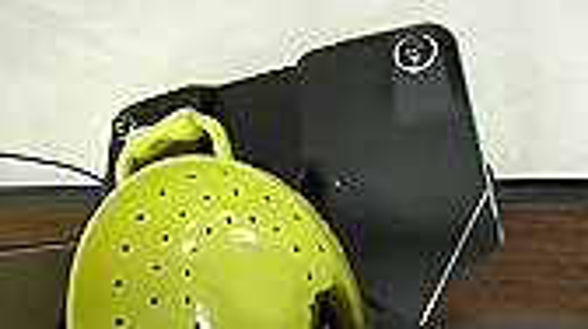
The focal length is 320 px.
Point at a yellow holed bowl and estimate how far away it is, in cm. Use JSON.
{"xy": [208, 253], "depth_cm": 15.3}
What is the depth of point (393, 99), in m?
0.429
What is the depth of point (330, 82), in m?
0.468
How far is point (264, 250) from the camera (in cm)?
14.6
